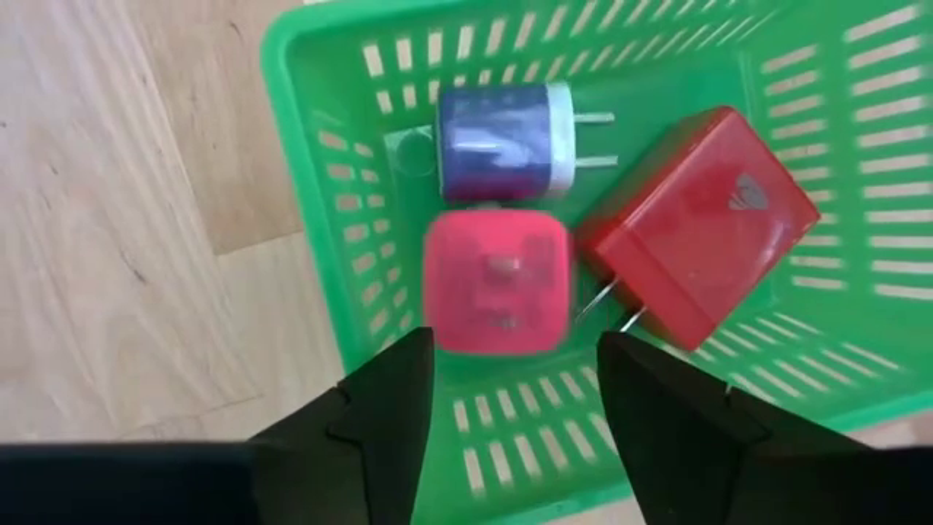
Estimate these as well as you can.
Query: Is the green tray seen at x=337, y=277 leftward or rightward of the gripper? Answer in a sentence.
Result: It's left for the green tray seen at x=337, y=277.
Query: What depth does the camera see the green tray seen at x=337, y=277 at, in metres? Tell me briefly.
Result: Looks like 0.091 m.
